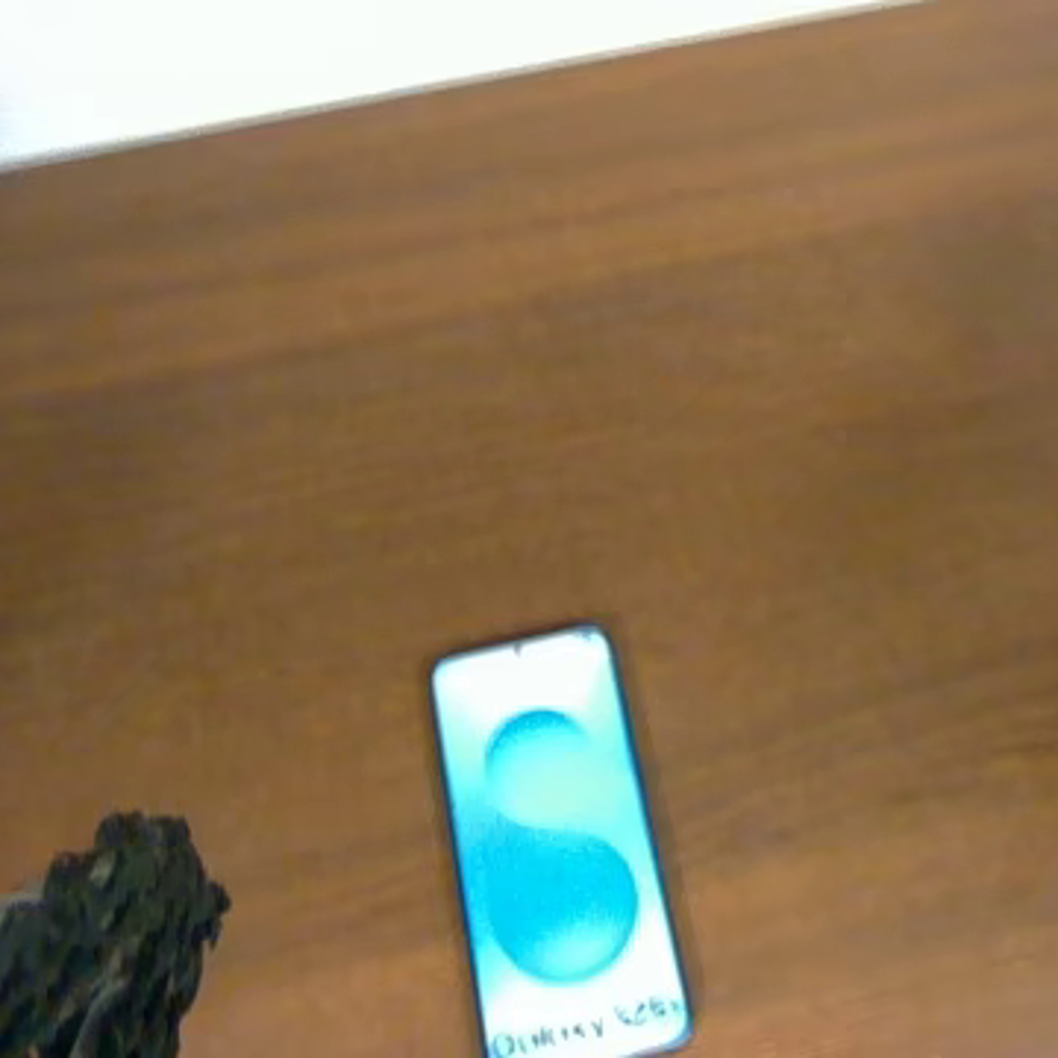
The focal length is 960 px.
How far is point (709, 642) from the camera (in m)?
0.400
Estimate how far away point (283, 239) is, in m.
0.495
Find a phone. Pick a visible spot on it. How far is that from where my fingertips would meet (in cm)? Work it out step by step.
Where the fingertips would meet: pixel (651, 868), depth ≈ 9.5 cm
Phone: pixel (577, 959), depth ≈ 34.7 cm
Ahead = object depth - fingertip depth = 34.7 - 9.5 = 25.2 cm
Right of the fingertips ≈ -2.9 cm
Down from the fingertips ≈ 12.2 cm
Distance = sqrt(ahead^2 + right^2 + down^2) = sqrt(25.2^2 + (-2.9)^2 + 12.2^2) = 28.1 cm
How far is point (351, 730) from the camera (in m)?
0.388
